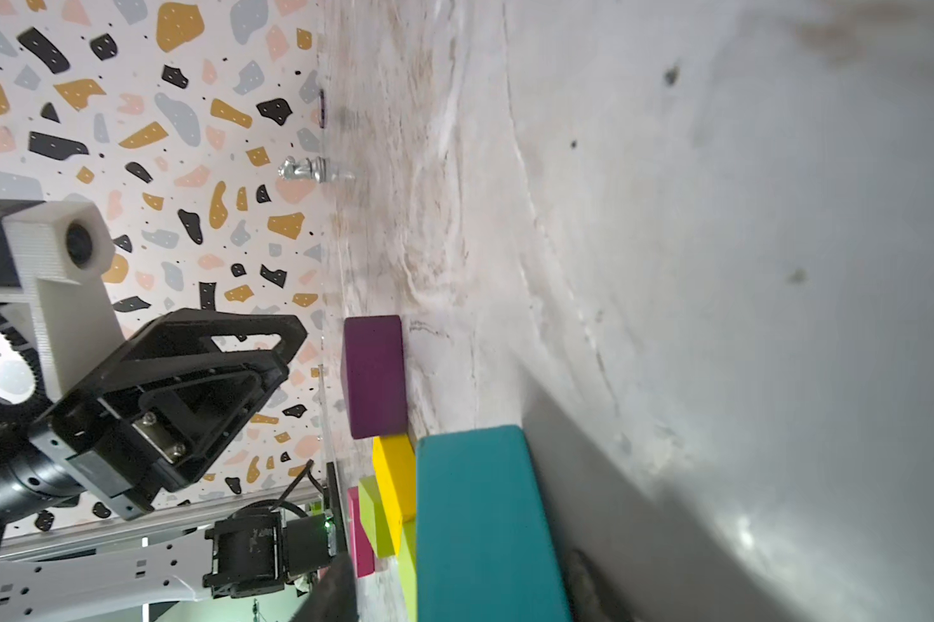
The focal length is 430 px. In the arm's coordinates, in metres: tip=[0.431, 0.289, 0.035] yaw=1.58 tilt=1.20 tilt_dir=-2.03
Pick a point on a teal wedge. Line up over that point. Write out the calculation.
Teal wedge: at (481, 514)
Spot straight below the gripper: (552, 554)
Error right in the picture ≈ 0.000 m
Error up in the picture ≈ 0.013 m
Picture right, in the arm's axes = (cos(yaw), sin(yaw)) = (cos(1.58), sin(1.58)) = (-0.009, 1.000)
Picture up, in the arm's axes = (-sin(yaw), cos(yaw)) = (-1.000, -0.009)
Move = error right · picture right + error up · picture up = 0.000 · (-0.009, 1.000) + 0.013 · (-1.000, -0.009) = (-0.013, 0.000) m
Goal = tip + move = (0.431, 0.289) + (-0.013, 0.000) = (0.418, 0.289) m
Length of the move = √((-0.013)² + 0.000²) = 0.013 m
Lined up before the move (within 0.02 m)? 0.013 < 0.02, so yes
